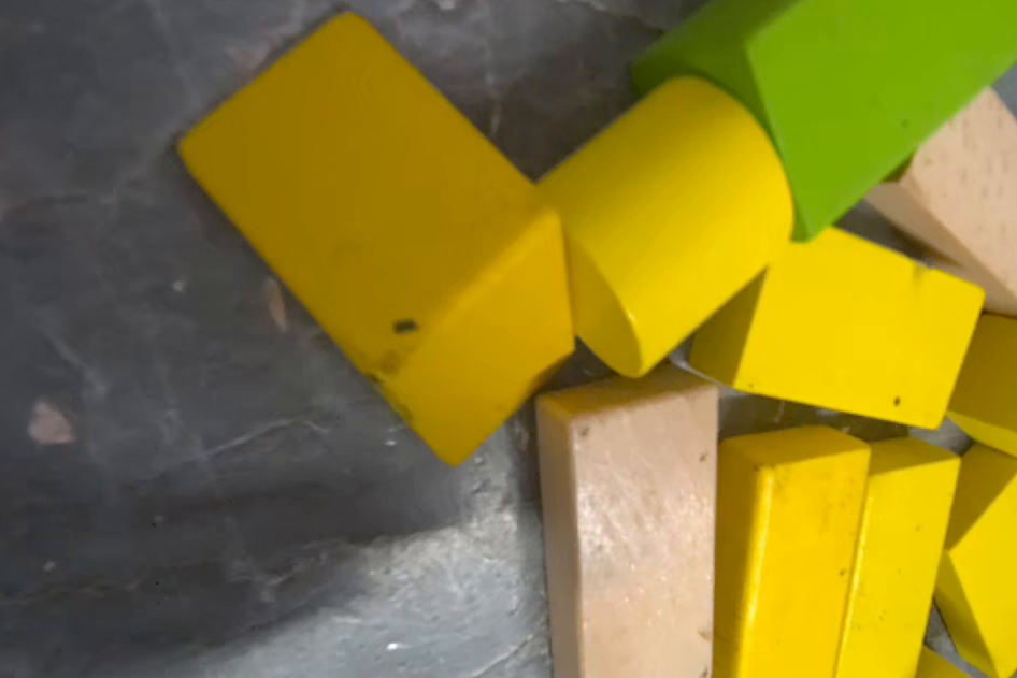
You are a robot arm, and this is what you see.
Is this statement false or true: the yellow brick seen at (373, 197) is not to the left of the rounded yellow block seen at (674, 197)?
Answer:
false
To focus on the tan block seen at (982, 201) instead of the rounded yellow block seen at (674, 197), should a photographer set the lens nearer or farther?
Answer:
farther
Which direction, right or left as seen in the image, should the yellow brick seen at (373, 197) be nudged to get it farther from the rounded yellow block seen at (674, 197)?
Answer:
left
